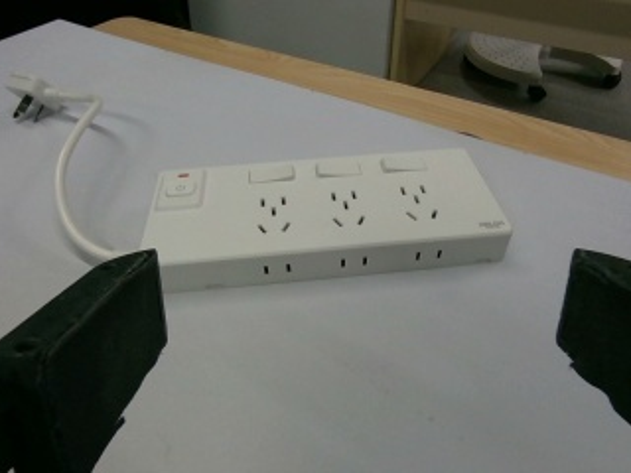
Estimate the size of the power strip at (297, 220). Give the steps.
True span ≈ 20.9 cm
Edges: (145, 233), (497, 204)
Span in the image = √((497 - 145)² + (233 - 204)²) = 353 px
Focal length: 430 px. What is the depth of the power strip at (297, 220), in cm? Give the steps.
Distance = focal length × true span / span in the image = 430 × 20.9 / 353 = 25.5 cm
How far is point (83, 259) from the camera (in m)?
0.267
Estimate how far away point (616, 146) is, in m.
0.378
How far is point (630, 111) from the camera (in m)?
1.585
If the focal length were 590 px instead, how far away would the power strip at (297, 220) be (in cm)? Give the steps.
Distance = focal length × true span / span in the image = 590 × 20.9 / 353 = 34.9 cm
